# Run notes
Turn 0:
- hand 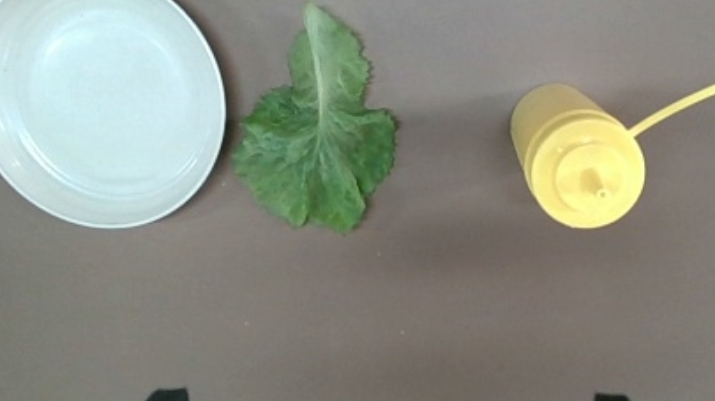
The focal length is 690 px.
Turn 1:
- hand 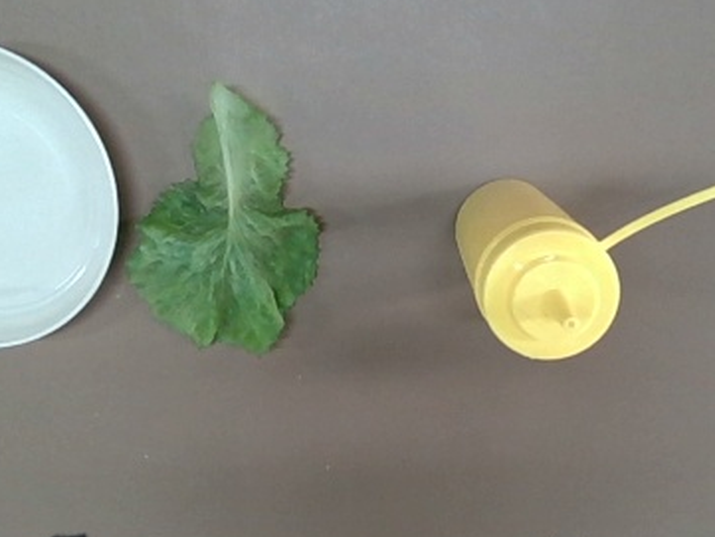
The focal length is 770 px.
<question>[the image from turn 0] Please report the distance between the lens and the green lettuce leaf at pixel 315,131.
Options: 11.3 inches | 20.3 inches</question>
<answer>20.3 inches</answer>
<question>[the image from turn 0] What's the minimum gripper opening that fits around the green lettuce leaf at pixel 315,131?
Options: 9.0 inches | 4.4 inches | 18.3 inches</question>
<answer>4.4 inches</answer>
